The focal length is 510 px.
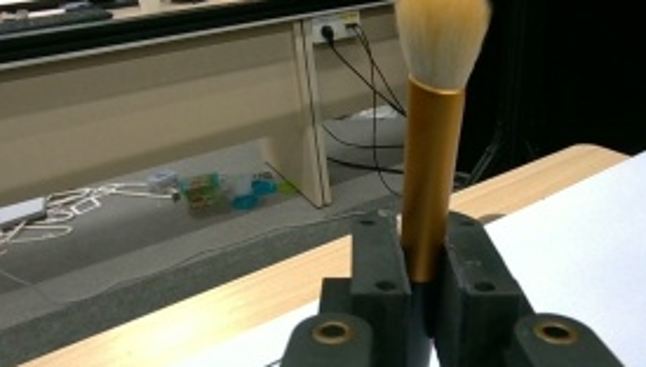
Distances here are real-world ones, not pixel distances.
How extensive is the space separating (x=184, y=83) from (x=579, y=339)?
1.492 m

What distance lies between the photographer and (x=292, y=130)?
1682mm

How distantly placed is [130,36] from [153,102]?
0.518 meters

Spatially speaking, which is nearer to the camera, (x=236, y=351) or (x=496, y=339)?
(x=496, y=339)

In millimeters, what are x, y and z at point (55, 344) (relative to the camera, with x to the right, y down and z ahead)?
(-695, 422, 1363)

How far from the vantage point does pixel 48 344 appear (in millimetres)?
1367

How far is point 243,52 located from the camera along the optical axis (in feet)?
4.932

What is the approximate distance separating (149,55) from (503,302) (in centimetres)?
145.4

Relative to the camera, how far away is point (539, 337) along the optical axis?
66mm

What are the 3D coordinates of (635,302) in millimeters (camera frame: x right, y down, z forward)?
(238, 90, 362)

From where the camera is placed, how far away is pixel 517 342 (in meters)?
0.066

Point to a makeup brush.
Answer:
(431, 158)

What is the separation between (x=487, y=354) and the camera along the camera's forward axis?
7.7cm

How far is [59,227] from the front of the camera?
1.940m

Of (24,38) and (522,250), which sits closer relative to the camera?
(522,250)

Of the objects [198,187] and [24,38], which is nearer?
[24,38]

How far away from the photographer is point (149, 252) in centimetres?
170.7

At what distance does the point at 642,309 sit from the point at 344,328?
37.5 centimetres
